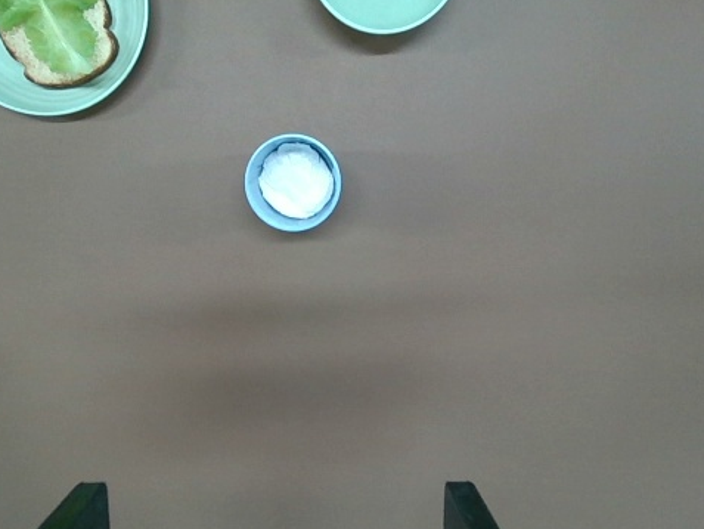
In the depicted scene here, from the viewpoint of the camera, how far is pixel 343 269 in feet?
1.935

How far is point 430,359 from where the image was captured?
2.009 feet

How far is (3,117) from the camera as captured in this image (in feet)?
1.765

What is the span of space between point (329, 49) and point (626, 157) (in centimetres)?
31.3

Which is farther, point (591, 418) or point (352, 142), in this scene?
point (591, 418)

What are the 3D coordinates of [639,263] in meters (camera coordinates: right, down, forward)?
(0.297, 0.000, 0.610)

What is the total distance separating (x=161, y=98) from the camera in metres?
0.547

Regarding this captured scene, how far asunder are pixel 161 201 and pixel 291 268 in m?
0.146

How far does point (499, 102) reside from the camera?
1.874 feet

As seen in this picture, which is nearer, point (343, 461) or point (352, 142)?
point (352, 142)

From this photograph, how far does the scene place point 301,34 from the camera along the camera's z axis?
0.547 m

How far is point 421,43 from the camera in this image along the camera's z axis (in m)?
0.556

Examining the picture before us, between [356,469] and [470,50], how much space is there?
1.474ft

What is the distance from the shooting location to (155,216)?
1.857 feet

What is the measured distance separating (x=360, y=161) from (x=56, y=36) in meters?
0.301

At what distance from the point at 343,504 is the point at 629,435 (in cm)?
32.6

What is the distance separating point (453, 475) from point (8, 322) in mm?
508

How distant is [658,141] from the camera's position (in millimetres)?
589

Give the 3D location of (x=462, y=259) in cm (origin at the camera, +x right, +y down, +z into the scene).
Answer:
(11.3, -0.5, 59.6)

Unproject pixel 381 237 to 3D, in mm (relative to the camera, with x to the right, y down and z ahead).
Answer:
(29, -27, 587)
